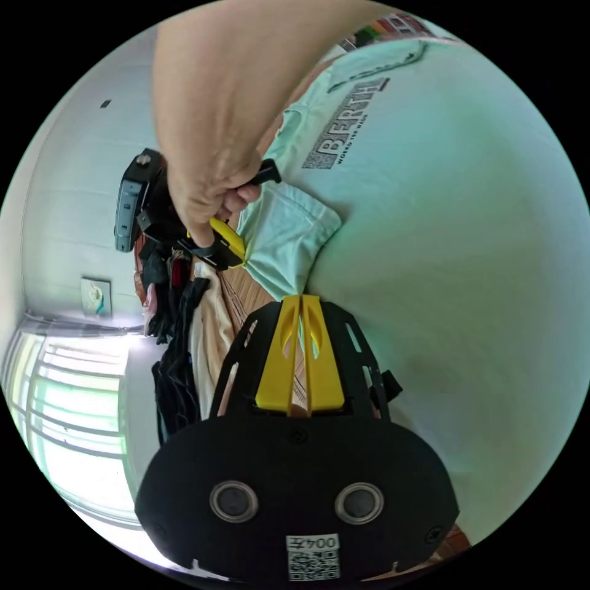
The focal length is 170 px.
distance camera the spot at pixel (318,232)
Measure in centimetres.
Somewhere near 17.2 cm.
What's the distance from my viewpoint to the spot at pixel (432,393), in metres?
0.087 m, roughly.
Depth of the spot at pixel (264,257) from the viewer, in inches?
9.6 in or so.
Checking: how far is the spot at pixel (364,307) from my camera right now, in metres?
I'd say 0.140 m.
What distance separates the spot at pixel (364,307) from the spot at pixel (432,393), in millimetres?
My estimate is 86 mm.
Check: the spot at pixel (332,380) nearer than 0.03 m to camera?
no
